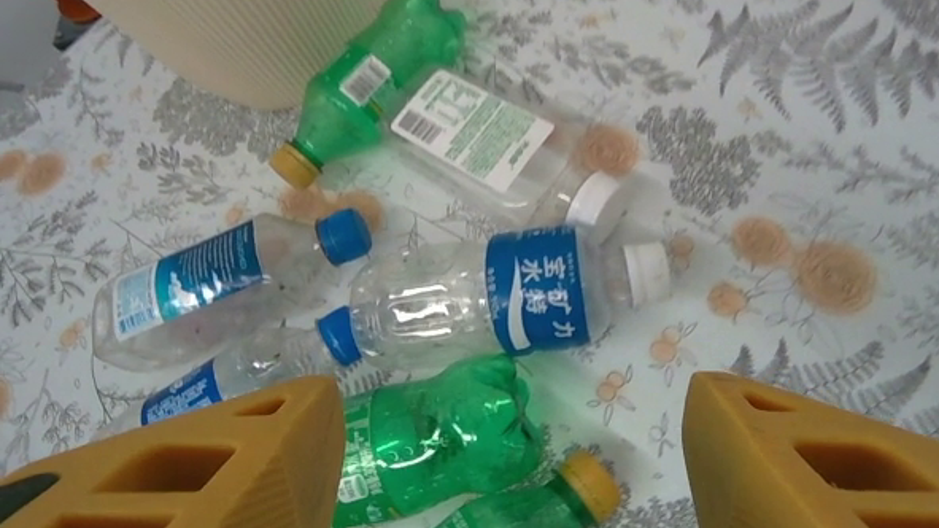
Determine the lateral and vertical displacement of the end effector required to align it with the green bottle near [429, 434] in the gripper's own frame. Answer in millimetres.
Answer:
left 37 and down 159
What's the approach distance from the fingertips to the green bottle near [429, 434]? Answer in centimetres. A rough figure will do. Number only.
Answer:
13
